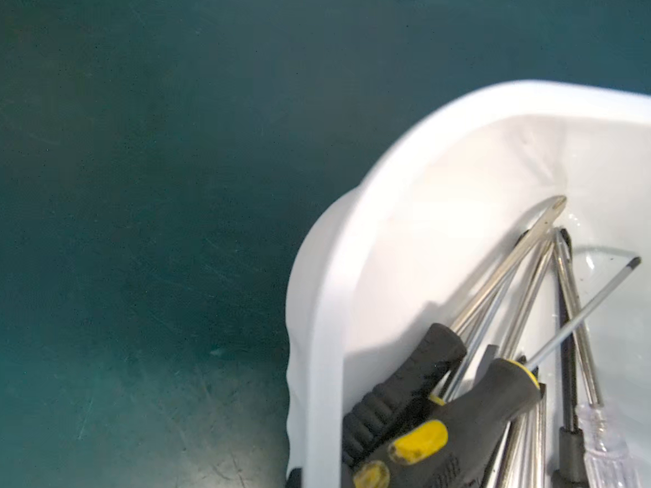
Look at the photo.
the spot at x=263, y=299 ↔ the spot at x=100, y=15 distance (mm) = 124
the spot at x=48, y=246 ↔ the spot at x=554, y=363 distance (mm) = 205
true distance the spot at x=235, y=368 to the spot at x=59, y=421 (mm) = 67
the spot at x=554, y=363 depth estimate (mm) = 155
range to the spot at x=263, y=299 (mm) = 155
measured depth of the spot at x=235, y=368 (mm) = 152
the spot at x=48, y=246 range from camera (mm) = 139
